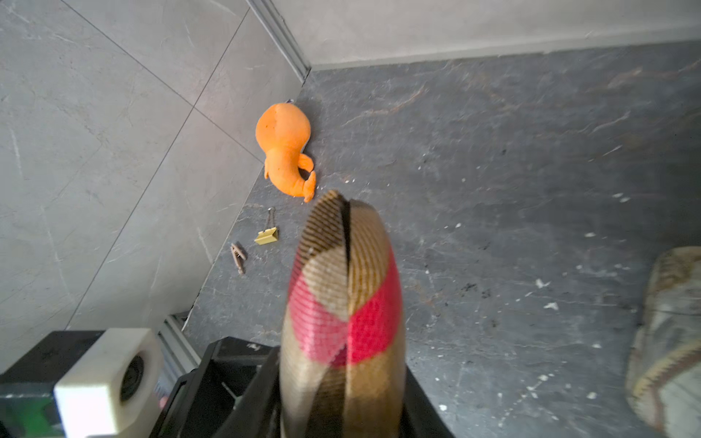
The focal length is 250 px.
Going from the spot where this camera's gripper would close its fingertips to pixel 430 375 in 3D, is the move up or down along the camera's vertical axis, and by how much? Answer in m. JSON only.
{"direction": "down", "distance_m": 0.135}

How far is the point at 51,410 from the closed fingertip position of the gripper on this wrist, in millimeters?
114

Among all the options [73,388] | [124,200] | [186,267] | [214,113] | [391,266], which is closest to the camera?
[391,266]

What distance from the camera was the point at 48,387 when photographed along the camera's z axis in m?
0.095

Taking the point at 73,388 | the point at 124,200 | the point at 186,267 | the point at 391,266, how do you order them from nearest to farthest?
the point at 391,266
the point at 73,388
the point at 124,200
the point at 186,267

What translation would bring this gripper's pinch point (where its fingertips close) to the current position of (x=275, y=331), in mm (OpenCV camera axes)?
(-113, 140, 352)

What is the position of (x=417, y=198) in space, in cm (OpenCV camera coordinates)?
(13.1, -3.3, 40.1)

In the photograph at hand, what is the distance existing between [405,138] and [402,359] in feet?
1.438

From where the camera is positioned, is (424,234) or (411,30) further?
(411,30)

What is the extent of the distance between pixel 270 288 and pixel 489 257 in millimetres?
382

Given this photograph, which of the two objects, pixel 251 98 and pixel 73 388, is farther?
pixel 251 98

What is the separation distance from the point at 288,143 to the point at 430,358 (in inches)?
17.28

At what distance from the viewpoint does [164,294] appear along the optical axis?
0.594 meters

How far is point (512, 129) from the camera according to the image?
365 mm

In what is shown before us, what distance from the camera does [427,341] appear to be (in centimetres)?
32.8

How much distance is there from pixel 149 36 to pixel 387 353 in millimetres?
640

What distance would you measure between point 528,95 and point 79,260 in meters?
0.817

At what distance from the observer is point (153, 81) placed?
1.568 ft

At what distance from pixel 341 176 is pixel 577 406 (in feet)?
1.395

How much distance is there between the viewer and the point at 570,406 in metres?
0.248

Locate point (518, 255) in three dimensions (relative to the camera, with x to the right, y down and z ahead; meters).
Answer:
(0.230, 0.043, 0.310)

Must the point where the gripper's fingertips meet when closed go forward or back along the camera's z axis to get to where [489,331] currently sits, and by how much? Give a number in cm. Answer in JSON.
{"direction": "forward", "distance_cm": 20.4}

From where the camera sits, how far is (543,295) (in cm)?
28.6

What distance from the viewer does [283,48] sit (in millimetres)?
665

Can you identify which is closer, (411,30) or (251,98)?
(411,30)

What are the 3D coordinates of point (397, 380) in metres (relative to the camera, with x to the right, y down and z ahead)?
(0.015, 0.038, 0.061)

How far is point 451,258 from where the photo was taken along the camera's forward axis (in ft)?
1.138
